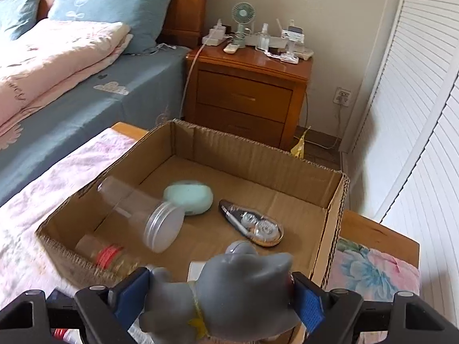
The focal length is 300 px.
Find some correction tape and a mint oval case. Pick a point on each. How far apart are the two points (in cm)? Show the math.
Correction tape: at (252, 224), depth: about 33.8 cm
Mint oval case: at (189, 198), depth: about 34.4 cm
Difference across the image: about 7.9 cm
Depth difference = 34.4 - 33.8 = 0.6 cm
Straight-line distance = sqrt(difference across the image^2 + depth difference^2) = sqrt(7.9^2 + 0.6^2) = 7.9 cm
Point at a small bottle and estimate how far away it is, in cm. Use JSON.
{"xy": [103, 252], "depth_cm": 25.4}
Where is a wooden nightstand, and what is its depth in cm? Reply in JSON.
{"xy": [250, 92], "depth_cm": 107.4}
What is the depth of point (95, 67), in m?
0.898
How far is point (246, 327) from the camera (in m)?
0.109
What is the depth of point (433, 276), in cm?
42.2
